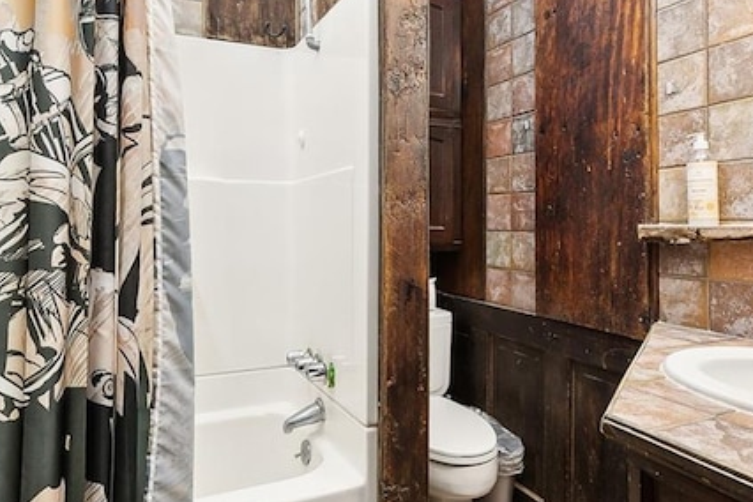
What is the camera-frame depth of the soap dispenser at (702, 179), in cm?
149.1
